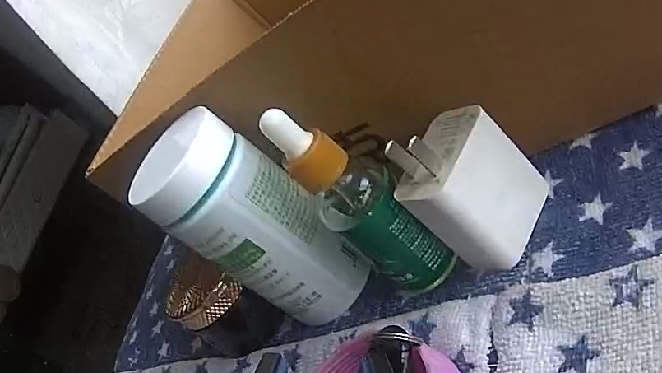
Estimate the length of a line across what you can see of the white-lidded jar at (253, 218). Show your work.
Actual span ≈ 11.3 cm
Endpoints: (153, 145), (357, 295)
Span in the image = √((357 - 153)² + (295 - 145)²) = 253 px
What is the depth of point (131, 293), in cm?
180.1
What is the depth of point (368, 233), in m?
0.234
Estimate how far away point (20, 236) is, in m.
1.959
